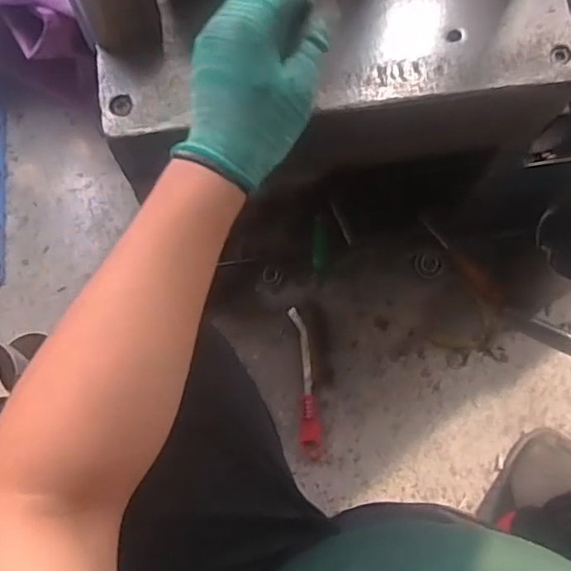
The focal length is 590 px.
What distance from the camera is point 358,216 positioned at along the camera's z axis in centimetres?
94.4

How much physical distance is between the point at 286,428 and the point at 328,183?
0.39 meters

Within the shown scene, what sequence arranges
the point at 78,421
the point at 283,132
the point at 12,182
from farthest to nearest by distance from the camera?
the point at 12,182 > the point at 283,132 > the point at 78,421

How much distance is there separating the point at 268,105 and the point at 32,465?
257 millimetres

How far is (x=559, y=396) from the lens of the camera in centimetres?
92.6

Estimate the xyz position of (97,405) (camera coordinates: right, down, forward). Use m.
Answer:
(-0.111, 0.071, 0.347)

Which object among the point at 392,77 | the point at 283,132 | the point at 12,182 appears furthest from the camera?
the point at 12,182

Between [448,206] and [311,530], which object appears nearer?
[311,530]

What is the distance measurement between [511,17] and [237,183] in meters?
0.37

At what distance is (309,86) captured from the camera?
1.292 ft

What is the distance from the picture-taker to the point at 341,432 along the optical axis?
90.6 cm

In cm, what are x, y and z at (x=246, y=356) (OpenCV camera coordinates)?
(-6.1, 11.3, 93.2)

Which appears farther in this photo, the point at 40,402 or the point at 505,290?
the point at 505,290

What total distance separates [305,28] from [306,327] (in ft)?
1.92

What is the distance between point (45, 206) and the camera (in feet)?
3.21

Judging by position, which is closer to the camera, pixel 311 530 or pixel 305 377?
pixel 311 530

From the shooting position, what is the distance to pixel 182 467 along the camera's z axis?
44.0cm

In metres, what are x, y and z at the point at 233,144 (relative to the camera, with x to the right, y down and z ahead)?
(-0.034, -0.092, 0.391)

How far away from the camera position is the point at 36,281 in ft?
3.10

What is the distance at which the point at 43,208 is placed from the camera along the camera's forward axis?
97.7 centimetres

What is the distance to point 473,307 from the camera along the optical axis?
95.6cm

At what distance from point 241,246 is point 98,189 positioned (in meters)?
0.26

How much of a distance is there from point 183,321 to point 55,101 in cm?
83.0
